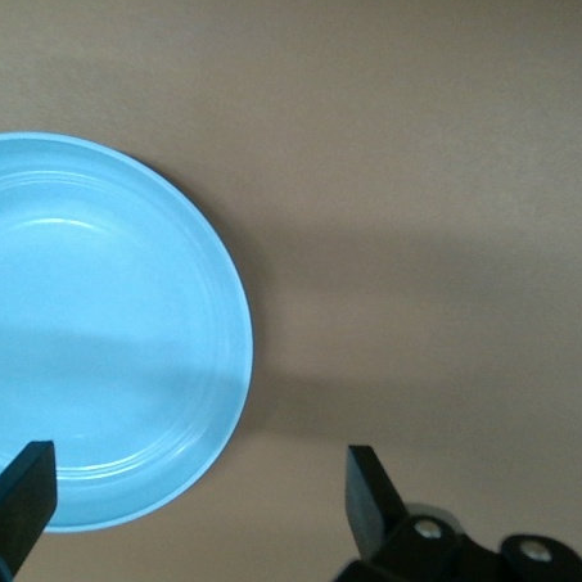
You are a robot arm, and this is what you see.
Using the camera on the wrist, should the hand be nudged up or down to point right at the blue plate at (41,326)?
Answer: up
How far does the arm still need to advance before the fingertips are even with the blue plate (millimetres)?
Answer: about 93mm
Determine whether the blue plate is positioned to the right of the gripper in the frame.
Answer: no
